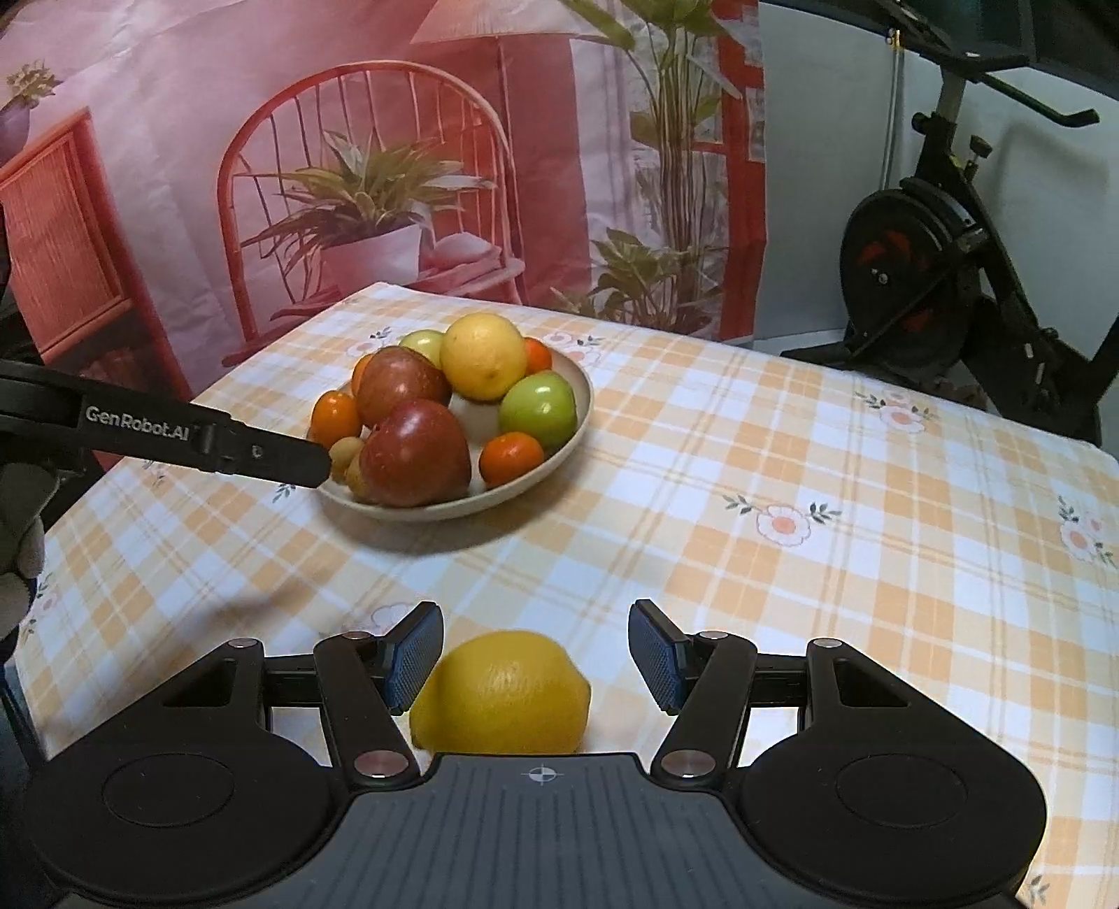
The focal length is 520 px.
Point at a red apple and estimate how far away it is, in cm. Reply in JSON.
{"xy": [417, 455], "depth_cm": 25.5}
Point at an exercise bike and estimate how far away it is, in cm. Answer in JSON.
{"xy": [945, 280], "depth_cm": 82.2}
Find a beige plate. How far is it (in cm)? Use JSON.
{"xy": [420, 514], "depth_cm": 26.7}
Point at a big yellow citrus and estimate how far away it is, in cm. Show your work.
Location: (487, 357)
Edges: (451, 385), (513, 325)
Span in pixels = sqrt((513 - 451)**2 + (385 - 325)**2) = 86 px
Real span ~ 5.4 cm
Depth = focal length * real span / span in pixels = 520 * 5.4 / 86 = 32.7 cm
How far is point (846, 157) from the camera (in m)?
1.026
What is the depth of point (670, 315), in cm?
90.2
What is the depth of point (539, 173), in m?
0.666
